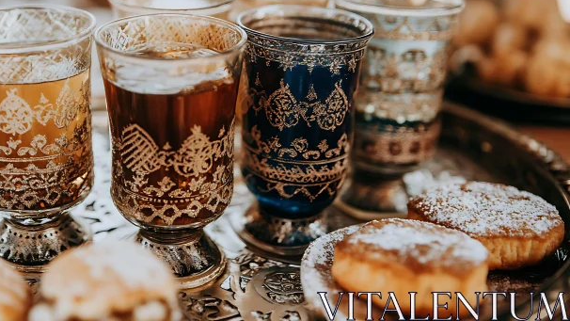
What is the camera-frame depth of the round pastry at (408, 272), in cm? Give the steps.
Opposite edges: (332, 253), (486, 281)
Real size across the line of sight ≈ 5.8 cm
Apparent size = √((486 − 332)² + (281 − 253)²) = 157 px
Focal length ≈ 990 px
Distance = focal length × real size / apparent size = 990 × 5.8 / 157 = 36.6 cm
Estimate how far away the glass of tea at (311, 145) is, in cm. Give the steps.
Opposite edges: (305, 6), (300, 254)
Real size across the line of sight ≈ 10.6 cm
Apparent size = √((305 − 300)² + (254 − 6)²) = 248 px
Distance = focal length × real size / apparent size = 990 × 10.6 / 248 = 42.3 cm
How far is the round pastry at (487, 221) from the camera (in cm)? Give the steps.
Opposite edges: (438, 184), (552, 254)
Real size across the line of sight ≈ 5.5 cm
Apparent size = √((552 − 438)² + (254 − 184)²) = 134 px
Distance = focal length × real size / apparent size = 990 × 5.5 / 134 = 40.6 cm
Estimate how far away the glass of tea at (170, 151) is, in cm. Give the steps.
Opposite edges: (207, 16), (184, 289)
Real size across the line of sight ≈ 10.9 cm
Apparent size = √((207 − 184)² + (289 − 16)²) = 274 px
Distance = focal length × real size / apparent size = 990 × 10.9 / 274 = 39.4 cm
